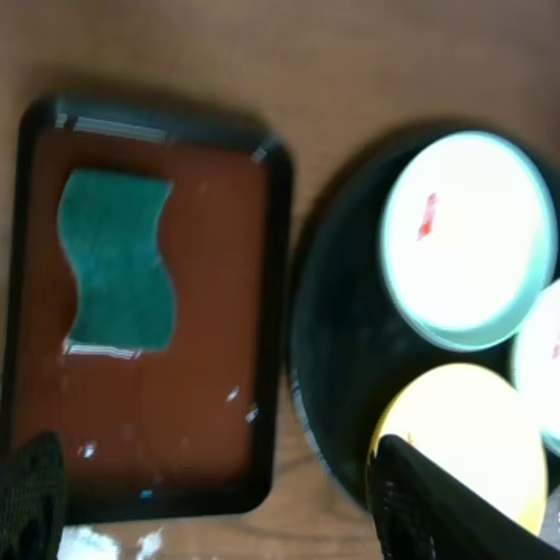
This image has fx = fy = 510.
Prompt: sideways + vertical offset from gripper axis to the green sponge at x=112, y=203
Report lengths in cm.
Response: Shift 7.0 cm left and 2.9 cm down.

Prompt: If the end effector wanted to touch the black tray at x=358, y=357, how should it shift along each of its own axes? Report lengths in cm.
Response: You'd move 11.8 cm right, 17.4 cm down and 28.5 cm forward.

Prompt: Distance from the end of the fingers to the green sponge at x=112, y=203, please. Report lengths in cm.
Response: Around 26.1 cm to the green sponge.

